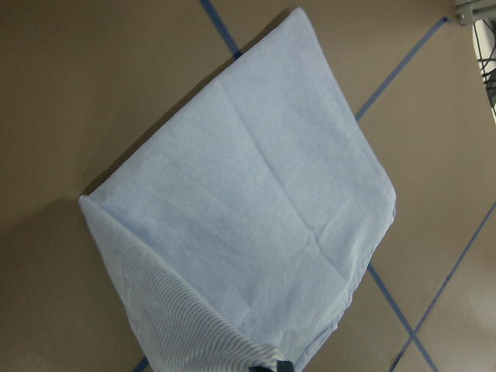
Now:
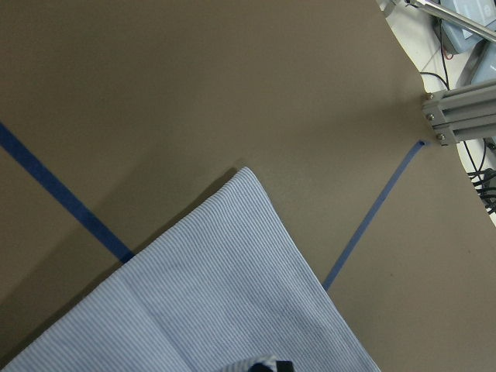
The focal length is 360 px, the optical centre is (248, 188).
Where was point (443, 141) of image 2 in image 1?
[462, 20]
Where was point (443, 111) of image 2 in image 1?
out of view
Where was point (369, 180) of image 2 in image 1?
[399, 43]
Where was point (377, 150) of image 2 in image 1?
[409, 20]
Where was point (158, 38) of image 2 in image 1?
out of view
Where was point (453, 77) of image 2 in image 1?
out of view
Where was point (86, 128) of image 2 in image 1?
out of view
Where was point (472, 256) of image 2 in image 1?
[468, 127]
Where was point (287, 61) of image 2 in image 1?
out of view
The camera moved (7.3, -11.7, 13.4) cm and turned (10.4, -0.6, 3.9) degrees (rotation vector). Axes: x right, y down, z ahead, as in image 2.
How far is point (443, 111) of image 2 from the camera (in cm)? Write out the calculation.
Same point in image 1: out of view, so can't triangulate
Depth ≈ 45.2 cm
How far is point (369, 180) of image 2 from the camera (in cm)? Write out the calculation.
Same point in image 1: (399, 43)
Lens distortion: small
With the camera's turn undone = (399, 43) rotated by (-10.4, 0.6, -3.9) degrees = (387, 105)
Disparity in y = 105 - 180 = -75 px
Pixels from centre = 105 - 188 = -83 px
Depth = (focal length × move down - pixels from centre × move ahead) / disparity = (360 × (-11.7) - (-83) × 13.4) / (-75) = (-4212 - (-1112.2)) / (-75) = -3099.8 / (-75) = 41.3 cm
